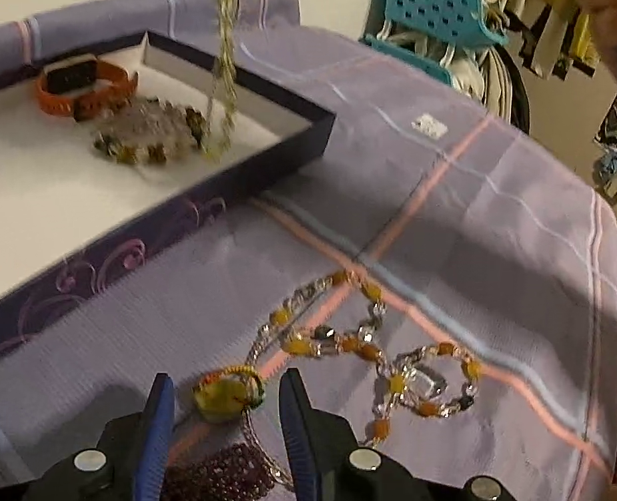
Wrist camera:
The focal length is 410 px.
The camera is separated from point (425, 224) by 9.5 inches.
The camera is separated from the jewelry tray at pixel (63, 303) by 5.1 inches.
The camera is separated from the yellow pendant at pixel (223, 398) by 5.1 inches.
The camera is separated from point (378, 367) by 6.4 inches.
